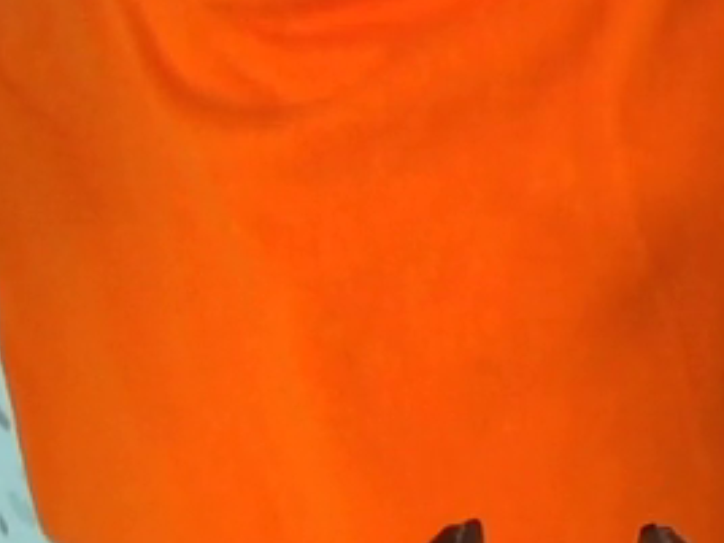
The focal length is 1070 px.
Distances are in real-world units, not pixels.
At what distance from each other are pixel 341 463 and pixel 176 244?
0.212ft

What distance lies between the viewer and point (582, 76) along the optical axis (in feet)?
0.579

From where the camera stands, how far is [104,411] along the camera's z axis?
11.40 inches

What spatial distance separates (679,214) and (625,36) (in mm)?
29

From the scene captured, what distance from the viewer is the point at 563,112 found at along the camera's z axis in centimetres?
18.0

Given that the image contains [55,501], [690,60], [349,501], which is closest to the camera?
[690,60]

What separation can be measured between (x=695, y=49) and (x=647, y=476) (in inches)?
2.94

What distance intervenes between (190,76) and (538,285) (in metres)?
0.092

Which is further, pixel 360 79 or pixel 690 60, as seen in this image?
pixel 360 79

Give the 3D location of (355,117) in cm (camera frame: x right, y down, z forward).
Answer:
(-0.1, -2.8, 20.9)

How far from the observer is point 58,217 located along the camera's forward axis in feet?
0.931

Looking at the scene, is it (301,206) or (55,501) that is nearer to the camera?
(301,206)

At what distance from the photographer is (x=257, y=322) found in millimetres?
238

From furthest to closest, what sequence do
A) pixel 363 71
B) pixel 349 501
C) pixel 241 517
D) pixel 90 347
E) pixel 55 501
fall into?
1. pixel 55 501
2. pixel 90 347
3. pixel 241 517
4. pixel 349 501
5. pixel 363 71

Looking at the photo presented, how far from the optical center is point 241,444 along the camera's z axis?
0.845 ft

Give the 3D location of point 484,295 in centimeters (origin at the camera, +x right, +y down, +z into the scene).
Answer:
(2.3, 0.4, 19.8)

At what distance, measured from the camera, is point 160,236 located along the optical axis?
25.9cm

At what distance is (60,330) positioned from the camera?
29.3 cm

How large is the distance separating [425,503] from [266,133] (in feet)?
0.266

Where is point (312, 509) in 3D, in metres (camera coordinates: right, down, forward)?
(-0.011, 0.054, 0.242)

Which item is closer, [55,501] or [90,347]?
[90,347]

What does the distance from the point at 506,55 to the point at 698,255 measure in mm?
47

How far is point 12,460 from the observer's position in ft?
1.219
